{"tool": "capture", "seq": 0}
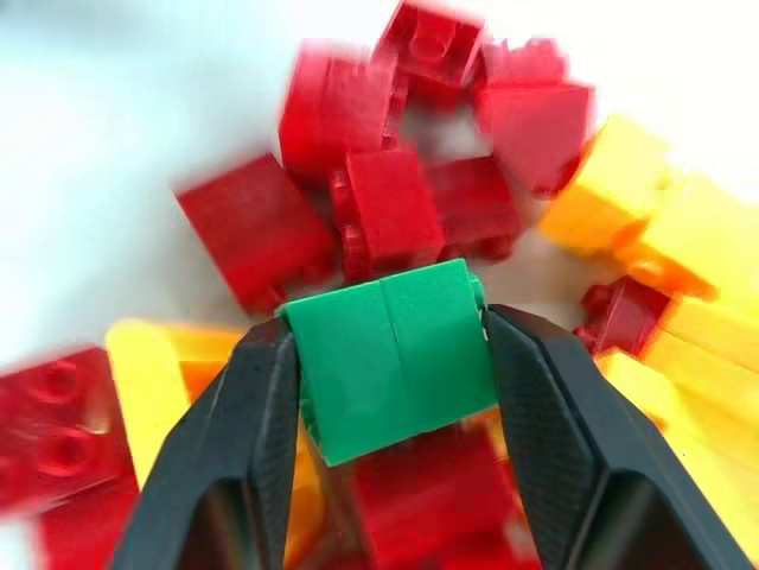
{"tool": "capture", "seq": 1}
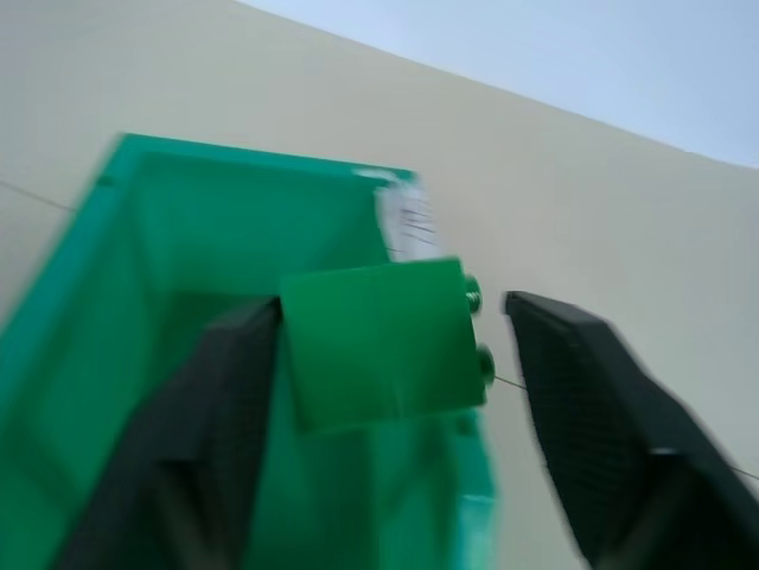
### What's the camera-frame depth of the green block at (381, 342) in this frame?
roughly 9.3 centimetres

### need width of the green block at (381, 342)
roughly 3.6 centimetres

